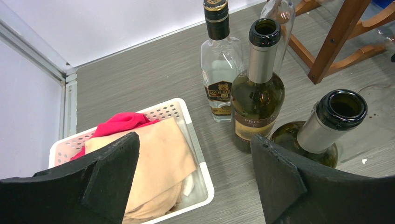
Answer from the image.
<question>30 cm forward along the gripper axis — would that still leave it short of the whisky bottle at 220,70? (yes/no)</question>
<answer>No.</answer>
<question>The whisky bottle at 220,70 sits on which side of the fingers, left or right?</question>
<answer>Right.</answer>
